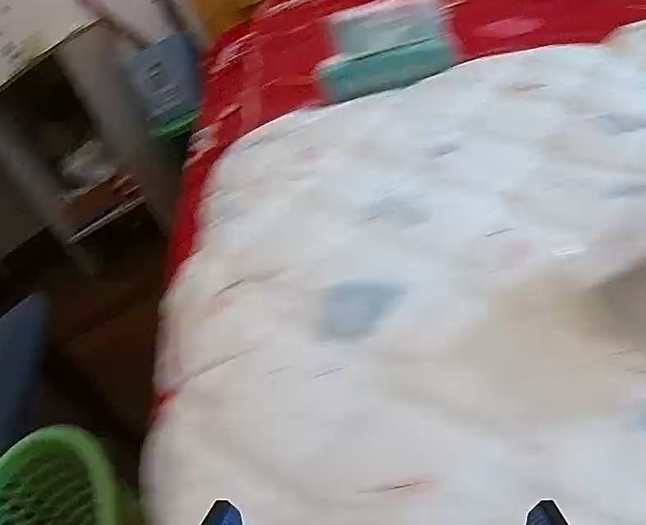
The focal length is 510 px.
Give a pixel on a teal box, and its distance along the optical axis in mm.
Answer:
(389, 42), 548 mm

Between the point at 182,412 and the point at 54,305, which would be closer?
the point at 182,412

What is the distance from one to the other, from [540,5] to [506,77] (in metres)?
0.413

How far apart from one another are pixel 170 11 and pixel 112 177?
654mm

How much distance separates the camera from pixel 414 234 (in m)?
0.309

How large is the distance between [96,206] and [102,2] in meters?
0.793

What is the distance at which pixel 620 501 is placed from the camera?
0.485ft

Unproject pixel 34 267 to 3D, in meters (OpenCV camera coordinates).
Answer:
(-1.314, -0.047, 2.053)

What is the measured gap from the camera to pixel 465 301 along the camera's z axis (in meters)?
0.255

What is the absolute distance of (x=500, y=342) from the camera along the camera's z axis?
0.228 m

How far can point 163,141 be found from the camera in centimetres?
172.8

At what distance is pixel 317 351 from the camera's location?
25.0cm

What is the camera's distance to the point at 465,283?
266 mm

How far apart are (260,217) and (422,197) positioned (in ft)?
0.406

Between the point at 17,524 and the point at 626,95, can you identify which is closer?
the point at 626,95

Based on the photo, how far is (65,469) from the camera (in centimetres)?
46.0

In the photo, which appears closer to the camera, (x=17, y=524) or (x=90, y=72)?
(x=17, y=524)

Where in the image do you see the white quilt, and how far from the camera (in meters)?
(546, 396), 0.198 meters

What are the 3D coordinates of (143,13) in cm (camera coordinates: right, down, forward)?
(-67.3, -95.7, 164.4)
